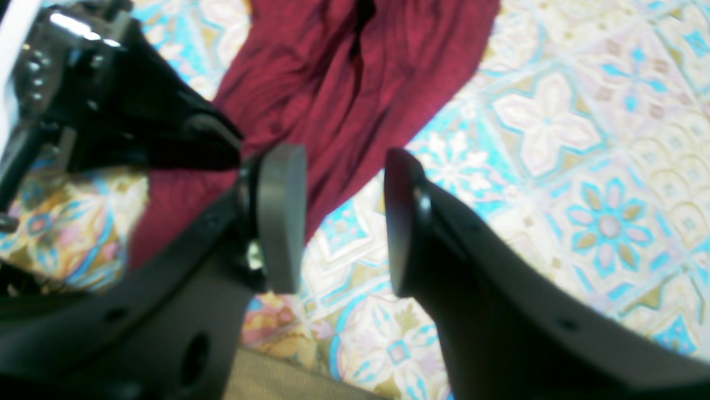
Say the depth of pixel (692, 36). Report lengths in meters.
Answer:
0.313
does pixel (33, 182) sit further than 0.5 metres away from the lens
Answer:
No.
How far off is pixel (483, 303) from whoever took this picture? Report lengths in meters.
Answer:
0.069
